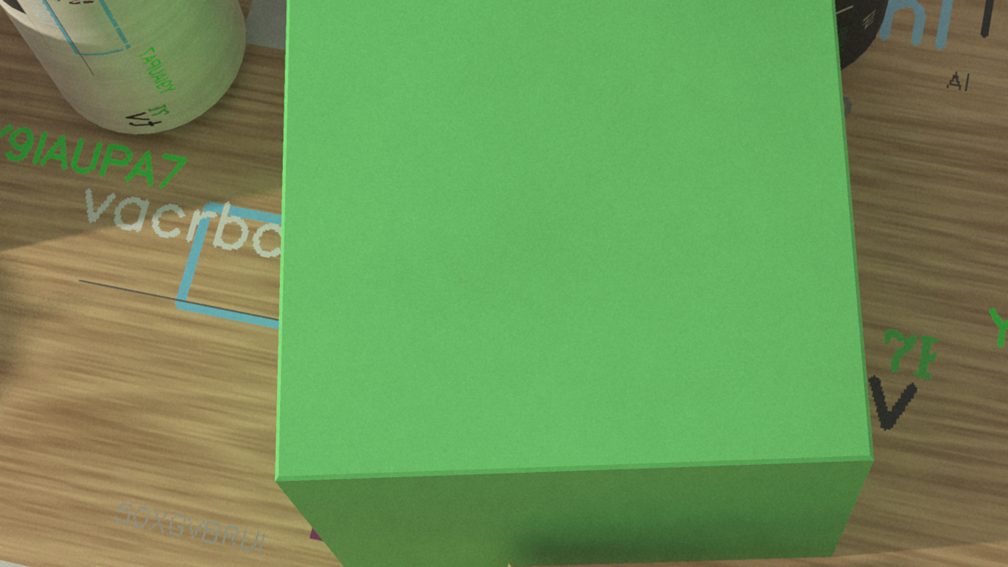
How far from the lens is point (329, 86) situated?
398 millimetres

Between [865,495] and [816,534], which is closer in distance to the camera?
[816,534]

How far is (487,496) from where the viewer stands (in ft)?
1.266

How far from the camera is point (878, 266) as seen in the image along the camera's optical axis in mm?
475

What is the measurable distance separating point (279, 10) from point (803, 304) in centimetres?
20.0

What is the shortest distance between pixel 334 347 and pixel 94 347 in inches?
5.01

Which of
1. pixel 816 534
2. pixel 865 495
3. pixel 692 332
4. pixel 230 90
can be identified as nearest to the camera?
pixel 692 332

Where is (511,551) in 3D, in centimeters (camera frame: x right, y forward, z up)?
(0.2, 43.9, -6.2)

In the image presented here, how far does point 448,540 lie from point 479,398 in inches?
2.54

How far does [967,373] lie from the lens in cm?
46.4

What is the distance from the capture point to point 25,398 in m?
0.481

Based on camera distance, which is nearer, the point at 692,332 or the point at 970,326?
the point at 692,332

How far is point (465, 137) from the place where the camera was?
392 mm

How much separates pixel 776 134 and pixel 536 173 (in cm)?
5.0

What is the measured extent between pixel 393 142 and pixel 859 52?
15.1 centimetres

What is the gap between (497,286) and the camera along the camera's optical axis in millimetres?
380

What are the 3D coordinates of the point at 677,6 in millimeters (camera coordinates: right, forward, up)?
(37, 398, 58)

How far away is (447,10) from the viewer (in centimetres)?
40.2

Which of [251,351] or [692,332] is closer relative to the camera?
[692,332]

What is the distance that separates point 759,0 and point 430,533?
137 mm

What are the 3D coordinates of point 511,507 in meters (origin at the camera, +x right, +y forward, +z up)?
(0.002, 0.396, -0.047)

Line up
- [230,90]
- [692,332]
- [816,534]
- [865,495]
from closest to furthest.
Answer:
1. [692,332]
2. [816,534]
3. [865,495]
4. [230,90]

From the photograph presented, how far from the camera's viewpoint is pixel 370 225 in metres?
0.387
